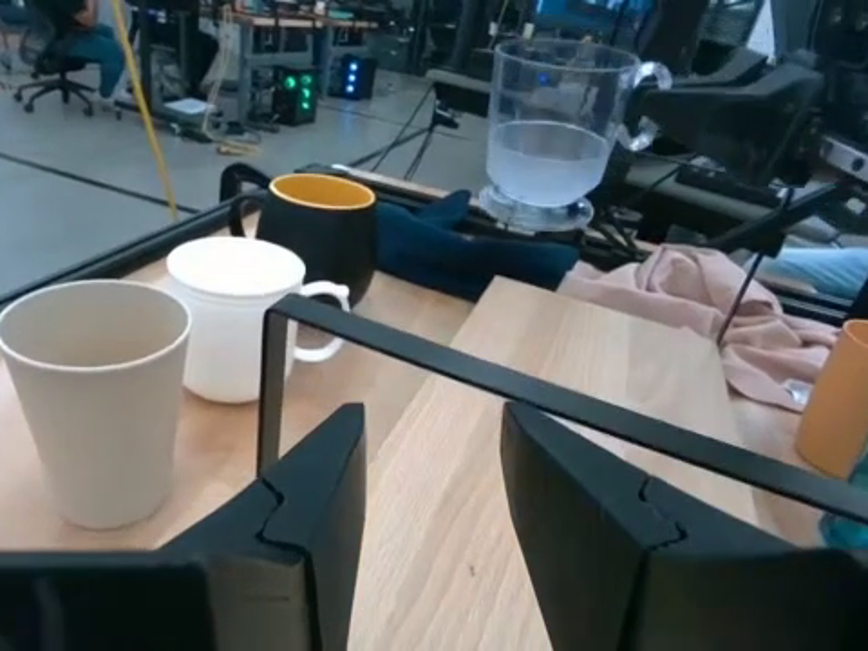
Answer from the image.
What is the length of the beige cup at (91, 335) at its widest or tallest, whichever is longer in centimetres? 12
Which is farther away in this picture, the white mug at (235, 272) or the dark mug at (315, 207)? dark mug
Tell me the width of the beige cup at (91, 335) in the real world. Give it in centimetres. 7
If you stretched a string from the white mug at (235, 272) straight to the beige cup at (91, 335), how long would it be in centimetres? 10
